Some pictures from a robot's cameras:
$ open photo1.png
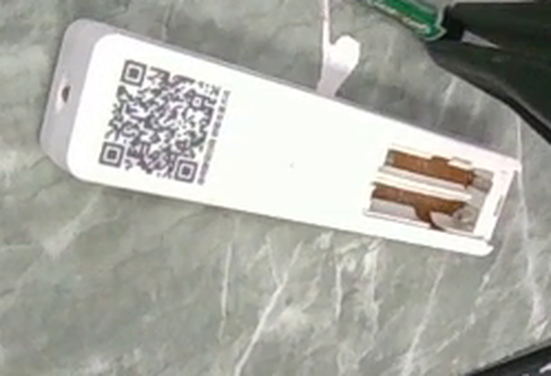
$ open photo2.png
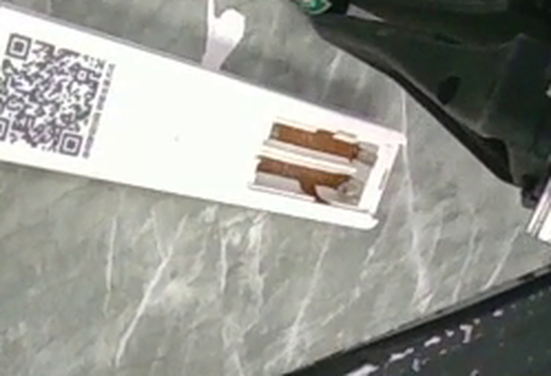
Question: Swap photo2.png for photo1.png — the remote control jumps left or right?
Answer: Right.

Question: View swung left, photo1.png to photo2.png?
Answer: No.

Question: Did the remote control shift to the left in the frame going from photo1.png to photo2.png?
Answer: Yes.

